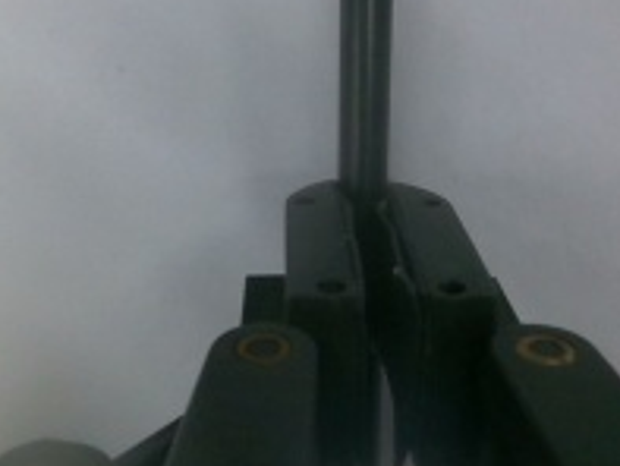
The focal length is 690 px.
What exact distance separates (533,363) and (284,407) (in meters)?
0.025

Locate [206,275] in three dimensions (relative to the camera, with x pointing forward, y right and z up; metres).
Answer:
(0.117, -0.018, -0.007)

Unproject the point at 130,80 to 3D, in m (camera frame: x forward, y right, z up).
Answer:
(0.112, -0.030, 0.025)

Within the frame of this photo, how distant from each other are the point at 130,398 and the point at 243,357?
0.218 ft

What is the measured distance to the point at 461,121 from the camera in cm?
10.9

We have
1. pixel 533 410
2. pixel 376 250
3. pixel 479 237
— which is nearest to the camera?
pixel 533 410

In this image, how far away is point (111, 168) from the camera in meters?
0.115

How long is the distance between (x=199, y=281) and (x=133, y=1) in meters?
0.048

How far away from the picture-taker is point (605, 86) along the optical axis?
10.6 cm

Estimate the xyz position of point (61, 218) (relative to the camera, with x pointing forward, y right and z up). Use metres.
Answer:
(0.118, -0.043, 0.003)

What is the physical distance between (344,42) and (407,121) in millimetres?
23

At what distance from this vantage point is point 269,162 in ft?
0.369

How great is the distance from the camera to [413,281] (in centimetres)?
7.4

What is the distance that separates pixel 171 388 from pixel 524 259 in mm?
64

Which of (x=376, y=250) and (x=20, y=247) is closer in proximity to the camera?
(x=376, y=250)

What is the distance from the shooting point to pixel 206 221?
11.5 cm

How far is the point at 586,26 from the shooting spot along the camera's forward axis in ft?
0.342

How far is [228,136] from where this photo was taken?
0.112 m

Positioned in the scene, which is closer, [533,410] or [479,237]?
[533,410]

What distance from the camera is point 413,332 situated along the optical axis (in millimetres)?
73

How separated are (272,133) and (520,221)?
43 millimetres

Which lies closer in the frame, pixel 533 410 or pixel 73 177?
pixel 533 410

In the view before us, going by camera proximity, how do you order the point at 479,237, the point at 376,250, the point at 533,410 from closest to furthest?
the point at 533,410 → the point at 376,250 → the point at 479,237
